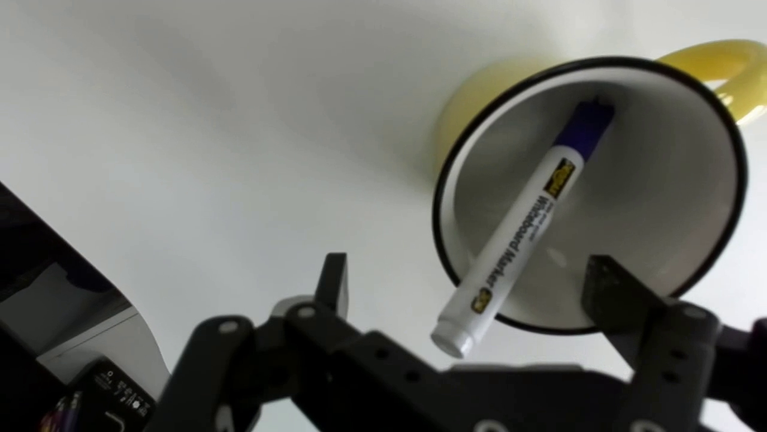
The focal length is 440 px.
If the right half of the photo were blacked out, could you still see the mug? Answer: no
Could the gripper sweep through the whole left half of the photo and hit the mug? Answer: no
